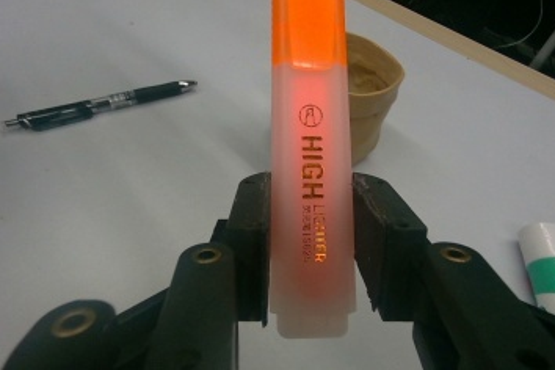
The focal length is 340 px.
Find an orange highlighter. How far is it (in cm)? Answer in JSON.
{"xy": [312, 300], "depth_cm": 8.4}
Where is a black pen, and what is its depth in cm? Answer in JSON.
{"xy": [43, 119], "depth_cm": 25.3}
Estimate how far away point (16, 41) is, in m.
0.328
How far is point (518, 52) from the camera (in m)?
1.447
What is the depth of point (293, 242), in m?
0.082
